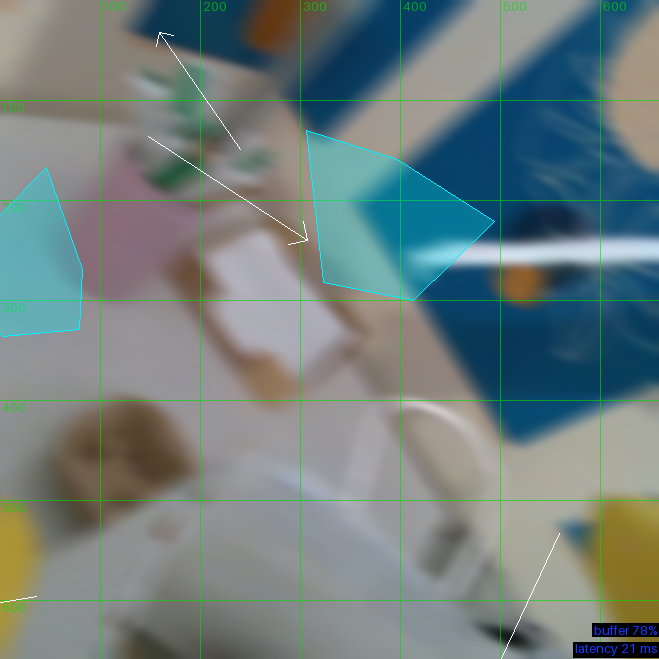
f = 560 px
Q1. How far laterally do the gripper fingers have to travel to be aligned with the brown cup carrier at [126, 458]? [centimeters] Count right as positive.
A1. -15.6

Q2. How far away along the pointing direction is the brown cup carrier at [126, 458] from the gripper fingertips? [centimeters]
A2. 31.3

